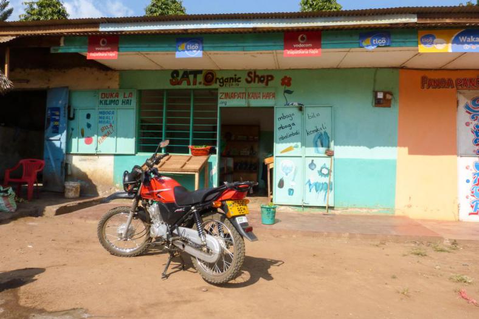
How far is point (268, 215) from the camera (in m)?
5.863
